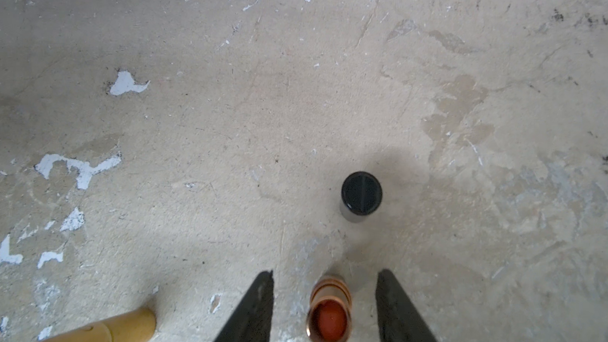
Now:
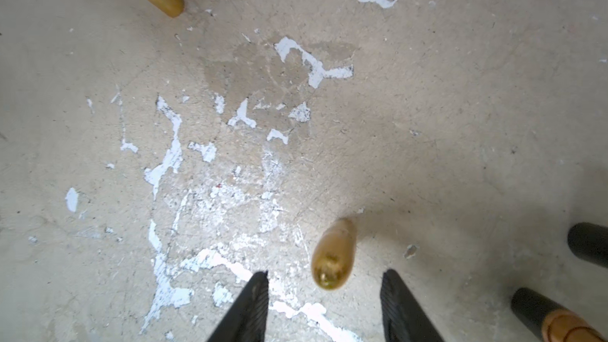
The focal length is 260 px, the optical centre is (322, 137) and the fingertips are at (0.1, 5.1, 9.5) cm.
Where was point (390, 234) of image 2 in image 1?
[190, 297]
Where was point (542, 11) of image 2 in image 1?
[265, 48]
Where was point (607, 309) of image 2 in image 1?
[390, 254]
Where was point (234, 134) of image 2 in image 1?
out of view
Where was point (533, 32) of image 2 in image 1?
[263, 65]
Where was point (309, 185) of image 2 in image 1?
[95, 293]
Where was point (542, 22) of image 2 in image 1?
[267, 55]
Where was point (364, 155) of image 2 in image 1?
[148, 230]
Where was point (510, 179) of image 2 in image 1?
[281, 184]
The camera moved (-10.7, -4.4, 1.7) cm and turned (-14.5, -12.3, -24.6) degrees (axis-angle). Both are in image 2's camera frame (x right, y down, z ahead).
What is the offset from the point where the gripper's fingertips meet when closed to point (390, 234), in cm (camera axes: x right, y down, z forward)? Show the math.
In image 1: (190, 297)
Lens distortion: small
With the camera's turn undone = (190, 297) rotated by (14.5, 12.3, 24.6) degrees = (229, 164)
Parallax in x = 229 - 390 = -161 px
Pixels from centre = 229 - 322 = -93 px
Depth = (focal length × move right - pixels from centre × move ahead) / parallax = (260 × (-10.7) - (-93) × 1.7) / (-161) = (-2782 - (-158.1)) / (-161) = -2623.9 / (-161) = 16.3 cm
Right of the camera ≈ 4.3 cm
Down from the camera ≈ 5.7 cm
Offset = (right, down, depth) - fingertips = (4.3, 5.7, 16.3) - (0.1, 5.1, 9.5) = (4.2, 0.6, 6.8) cm
Between the fingers? no
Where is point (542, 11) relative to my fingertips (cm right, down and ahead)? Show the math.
In image 1: (265, 48)
Lens distortion: small
With the camera's turn undone = (265, 48) rotated by (14.5, 12.3, 24.6) degrees = (379, -38)
Parallax in x = 379 - 542 = -163 px
Pixels from centre = 379 - 322 = 57 px
Depth = (focal length × move right - pixels from centre × move ahead) / parallax = (260 × (-10.7) - 57 × 1.7) / (-163) = (-2782 - 96.9) / (-163) = -2878.9 / (-163) = 17.7 cm
Right of the camera ≈ 15.1 cm
Down from the camera ≈ -8.0 cm
Offset = (right, down, depth) - fingertips = (15.1, -8.0, 17.7) - (0.1, 5.1, 9.5) = (15.0, -13.1, 8.2) cm
Between the fingers? no
